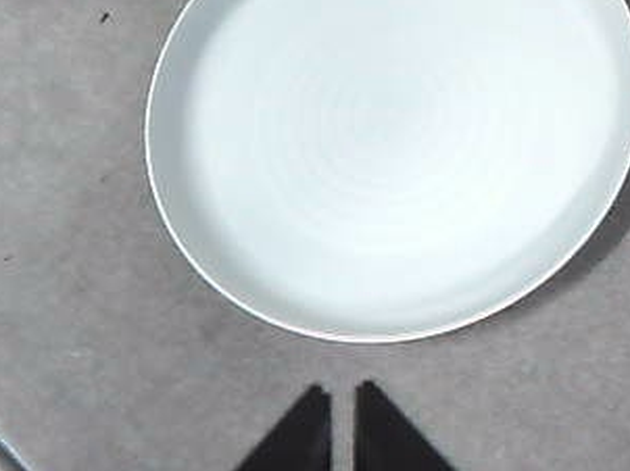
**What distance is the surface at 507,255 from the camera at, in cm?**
32.6 centimetres.

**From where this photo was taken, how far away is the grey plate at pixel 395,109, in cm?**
I'd estimate 35.6 centimetres.

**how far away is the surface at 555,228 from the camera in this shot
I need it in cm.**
Roughly 32.2 centimetres.

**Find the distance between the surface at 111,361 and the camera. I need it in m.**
Close to 0.360 metres.

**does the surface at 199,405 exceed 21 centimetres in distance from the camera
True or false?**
true

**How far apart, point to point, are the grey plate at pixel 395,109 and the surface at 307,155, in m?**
Roughly 0.038 metres in a straight line.

